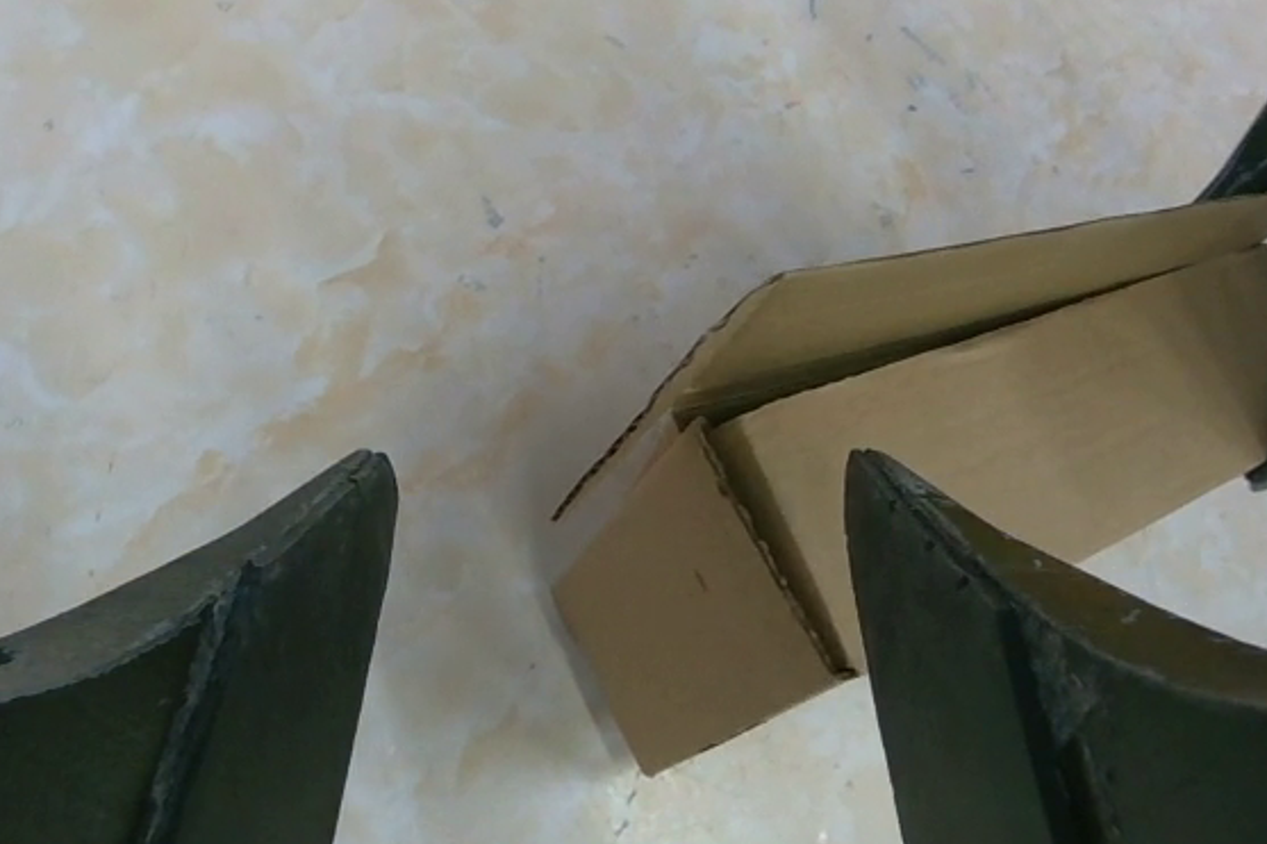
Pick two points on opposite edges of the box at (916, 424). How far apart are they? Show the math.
Actual size: about 20.1 cm
Edges: (559, 606), (1265, 247)
Size in pixels = sqrt((1265 - 559)^2 + (606 - 247)^2) = 792 px
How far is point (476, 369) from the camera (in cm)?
27.3
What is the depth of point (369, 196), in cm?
28.1
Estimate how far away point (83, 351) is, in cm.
23.3
